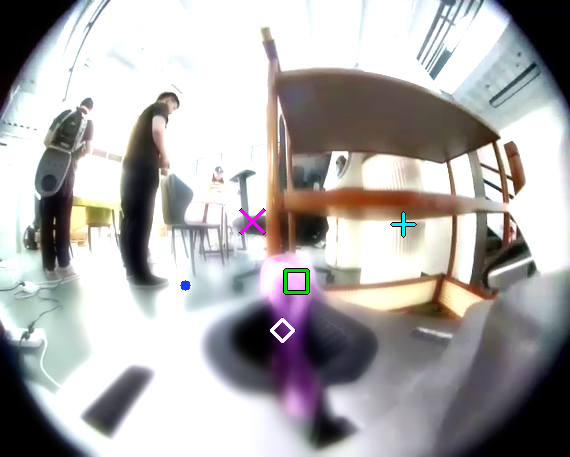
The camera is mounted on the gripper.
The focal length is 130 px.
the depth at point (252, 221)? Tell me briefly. The z-distance from the camera to point (252, 221) is 820 mm.
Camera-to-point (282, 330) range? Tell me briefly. The z-distance from the camera to point (282, 330) is 88 mm.
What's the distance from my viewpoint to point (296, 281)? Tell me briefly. The camera sees point (296, 281) at a depth of 92 mm.
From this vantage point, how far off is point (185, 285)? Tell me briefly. The estimated depth of point (185, 285) from the camera is 751 mm.
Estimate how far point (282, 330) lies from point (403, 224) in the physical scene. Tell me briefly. The distance separating point (403, 224) and point (282, 330) is roughly 566 mm.
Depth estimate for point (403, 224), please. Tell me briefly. The camera is separated from point (403, 224) by 415 mm.
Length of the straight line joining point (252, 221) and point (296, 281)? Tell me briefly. The direct distance between point (252, 221) and point (296, 281) works out to 762 mm.
